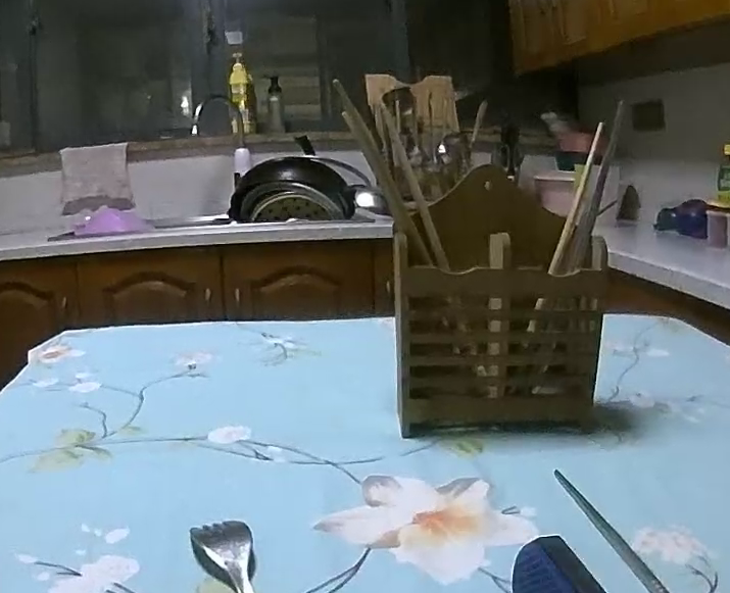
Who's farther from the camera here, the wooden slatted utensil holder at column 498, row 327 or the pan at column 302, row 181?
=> the pan
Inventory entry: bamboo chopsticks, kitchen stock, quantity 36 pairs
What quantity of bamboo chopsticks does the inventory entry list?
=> 36 pairs
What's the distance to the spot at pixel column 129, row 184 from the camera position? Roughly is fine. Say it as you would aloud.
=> one hundred eighty centimetres
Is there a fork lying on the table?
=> Yes, near the front edge.
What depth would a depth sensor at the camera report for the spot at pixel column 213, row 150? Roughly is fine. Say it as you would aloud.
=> one hundred eighty-one centimetres
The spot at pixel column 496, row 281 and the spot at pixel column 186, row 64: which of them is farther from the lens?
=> the spot at pixel column 186, row 64
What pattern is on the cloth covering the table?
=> Flowers on branching stems
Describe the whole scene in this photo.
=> A table with a light blue flowered cloth stands in a kitchen, holding a slatted wooden holder with chopsticks in it, a fork and another thin stick. Behind it, a counter with wooden cupboards has a sink, a tap and dark pans beside it. Bottles stand on the ledge below the dark window.
